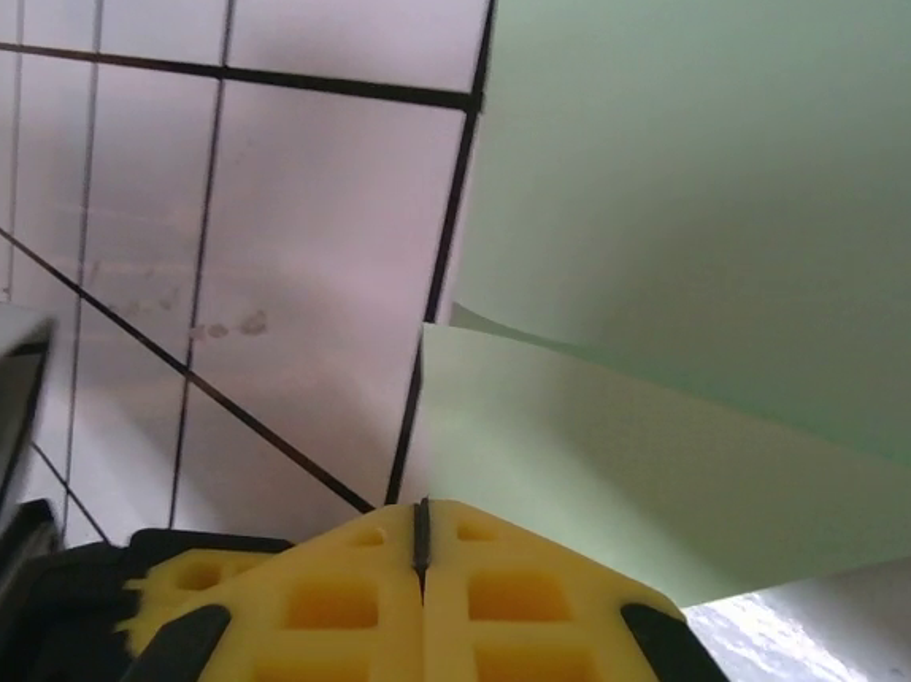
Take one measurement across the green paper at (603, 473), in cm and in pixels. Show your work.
Real size ≈ 8.4 cm
Opposite edges: (422, 414), (873, 561)
Apparent size = √((873 − 422)² + (561 − 414)²) = 474 px
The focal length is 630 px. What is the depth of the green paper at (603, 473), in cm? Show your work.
Depth = focal length × real size / apparent size = 630 × 8.4 / 474 = 11.2 cm
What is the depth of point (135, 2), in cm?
23.0
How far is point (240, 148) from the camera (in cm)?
18.8
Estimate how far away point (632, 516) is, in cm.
11.2
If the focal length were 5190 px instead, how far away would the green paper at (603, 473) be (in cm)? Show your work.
Depth = focal length × real size / apparent size = 5190 × 8.4 / 474 = 92.0 cm
